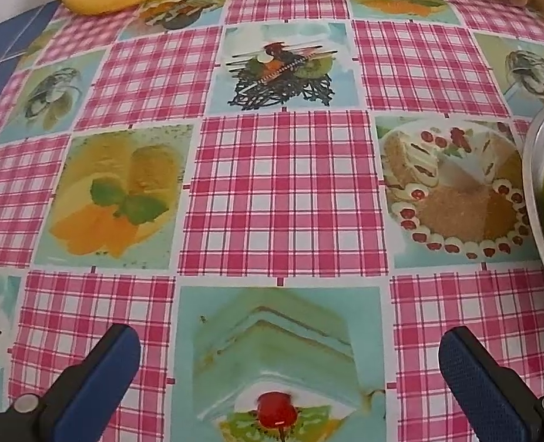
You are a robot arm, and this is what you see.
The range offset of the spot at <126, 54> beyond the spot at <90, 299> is 10.9 centimetres.
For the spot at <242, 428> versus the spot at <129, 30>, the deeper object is the spot at <129, 30>.
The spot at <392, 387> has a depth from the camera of 16.4 centimetres.
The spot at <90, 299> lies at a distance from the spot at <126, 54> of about 24.3 centimetres.
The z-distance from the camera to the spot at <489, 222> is 20.0 centimetres.
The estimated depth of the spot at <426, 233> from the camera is 20.1 centimetres.
